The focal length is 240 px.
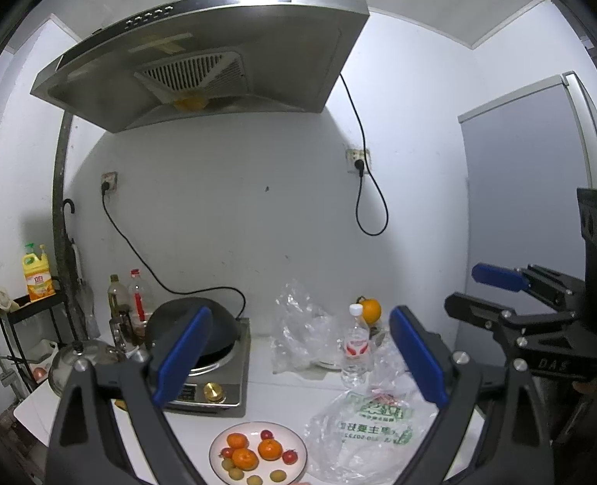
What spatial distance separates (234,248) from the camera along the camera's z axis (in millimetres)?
807

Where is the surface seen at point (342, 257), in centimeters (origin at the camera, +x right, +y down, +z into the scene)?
(16.1, 5.4, 84.8)

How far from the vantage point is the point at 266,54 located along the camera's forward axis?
470 mm

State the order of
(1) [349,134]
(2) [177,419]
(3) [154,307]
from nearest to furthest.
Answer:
(2) [177,419] < (3) [154,307] < (1) [349,134]

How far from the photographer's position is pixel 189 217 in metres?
0.781

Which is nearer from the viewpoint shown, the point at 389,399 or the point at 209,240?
the point at 389,399

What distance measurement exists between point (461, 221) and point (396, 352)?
0.748 m

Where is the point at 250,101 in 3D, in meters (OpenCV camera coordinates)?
(-0.173, -0.515, 0.741)

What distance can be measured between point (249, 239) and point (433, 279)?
0.777m

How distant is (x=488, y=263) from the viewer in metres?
0.577

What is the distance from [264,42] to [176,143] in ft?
1.689

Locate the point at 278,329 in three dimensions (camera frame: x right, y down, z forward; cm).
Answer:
(-5.3, 23.2, 59.9)

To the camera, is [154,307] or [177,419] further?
[154,307]

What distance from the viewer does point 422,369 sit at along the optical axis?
0.247 feet

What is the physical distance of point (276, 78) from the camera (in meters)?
0.595

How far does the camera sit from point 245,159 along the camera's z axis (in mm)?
784

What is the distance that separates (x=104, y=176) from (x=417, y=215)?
1.309m

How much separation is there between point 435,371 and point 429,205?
0.963 metres

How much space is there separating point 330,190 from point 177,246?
1.933ft

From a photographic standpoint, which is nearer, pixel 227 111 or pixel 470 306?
pixel 470 306

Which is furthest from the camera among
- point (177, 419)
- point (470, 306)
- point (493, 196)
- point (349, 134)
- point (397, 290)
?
point (397, 290)

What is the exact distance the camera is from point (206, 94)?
59.1 centimetres

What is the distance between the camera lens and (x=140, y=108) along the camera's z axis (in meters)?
0.634
